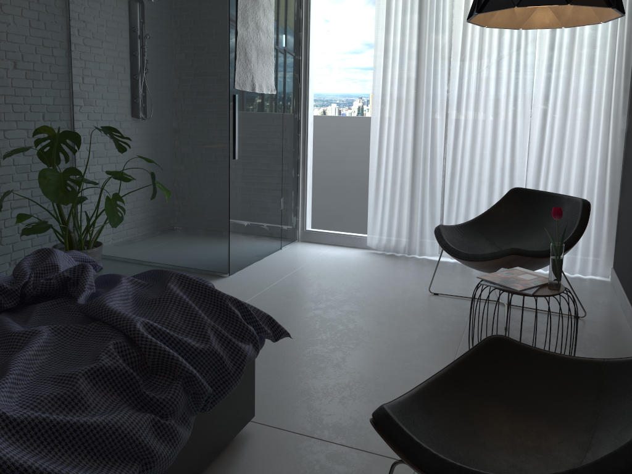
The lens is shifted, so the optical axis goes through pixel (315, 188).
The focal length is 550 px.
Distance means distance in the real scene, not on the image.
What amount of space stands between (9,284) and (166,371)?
0.73m

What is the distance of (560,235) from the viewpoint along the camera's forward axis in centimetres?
328

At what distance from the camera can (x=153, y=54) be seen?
386 cm

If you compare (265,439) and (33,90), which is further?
(33,90)

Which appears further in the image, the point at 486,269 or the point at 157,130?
the point at 157,130

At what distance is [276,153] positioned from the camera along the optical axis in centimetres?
439

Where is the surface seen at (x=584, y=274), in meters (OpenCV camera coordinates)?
(1.96, 0.63, 3.99)

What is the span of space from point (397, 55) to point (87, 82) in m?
2.41

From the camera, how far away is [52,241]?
413 cm

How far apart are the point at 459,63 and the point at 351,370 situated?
2.64m

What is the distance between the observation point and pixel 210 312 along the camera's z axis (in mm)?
1662

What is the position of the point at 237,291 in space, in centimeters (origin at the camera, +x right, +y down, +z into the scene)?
(-51, 67, 353)

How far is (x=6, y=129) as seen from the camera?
370cm

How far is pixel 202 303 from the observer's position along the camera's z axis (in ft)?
5.51

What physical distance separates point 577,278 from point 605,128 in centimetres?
109

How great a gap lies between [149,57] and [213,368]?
2899mm

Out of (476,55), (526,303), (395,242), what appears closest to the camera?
(526,303)

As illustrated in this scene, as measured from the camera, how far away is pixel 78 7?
406 cm

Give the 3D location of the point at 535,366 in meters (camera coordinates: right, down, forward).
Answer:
(0.68, 0.55, 1.69)

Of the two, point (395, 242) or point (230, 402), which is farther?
point (395, 242)

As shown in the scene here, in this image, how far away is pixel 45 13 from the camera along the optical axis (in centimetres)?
393

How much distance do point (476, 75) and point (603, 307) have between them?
72.2 inches

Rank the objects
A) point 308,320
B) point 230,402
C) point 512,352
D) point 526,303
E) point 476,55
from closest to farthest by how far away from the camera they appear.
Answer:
point 512,352, point 230,402, point 308,320, point 526,303, point 476,55
